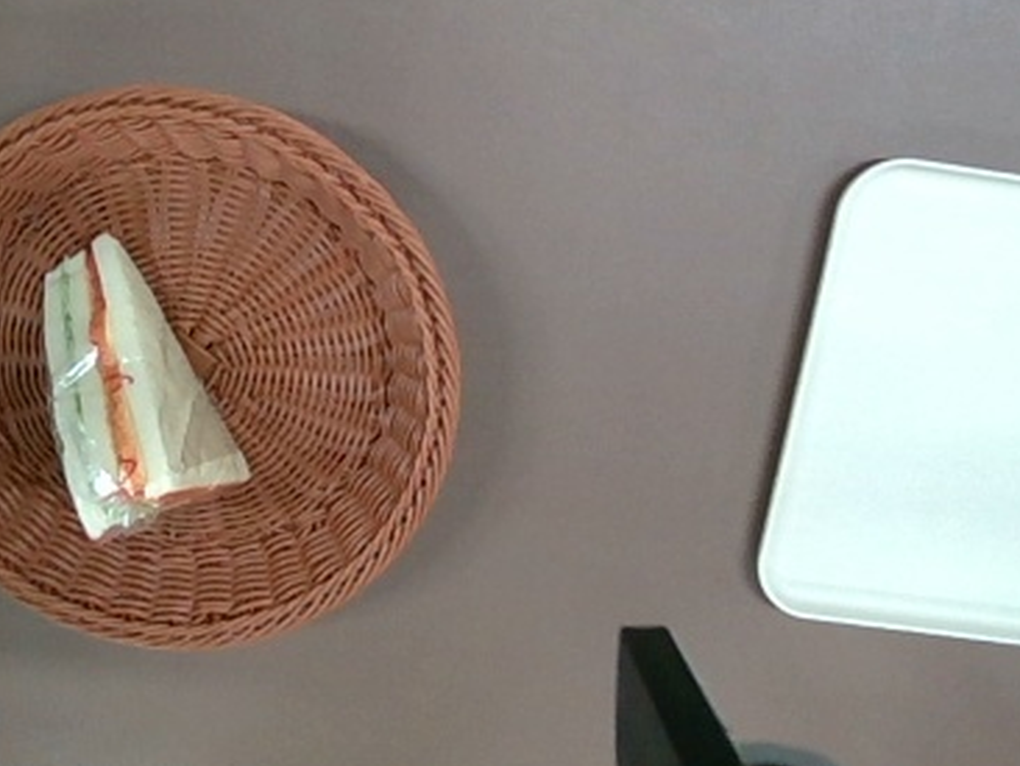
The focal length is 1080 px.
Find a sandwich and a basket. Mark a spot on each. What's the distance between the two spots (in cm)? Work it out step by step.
Sandwich: pixel (124, 396), depth ≈ 49.6 cm
Basket: pixel (310, 302), depth ≈ 56.8 cm
Offset across the image ≈ 8.8 cm
Depth offset = 56.8 − 49.6 = 7.2 cm
Straight-line distance = √(offset across the image² + depth offset²) = √(8.8² + 7.2²) = 11.4 cm
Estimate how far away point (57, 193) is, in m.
0.558
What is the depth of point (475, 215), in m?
0.576
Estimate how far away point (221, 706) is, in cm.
64.1
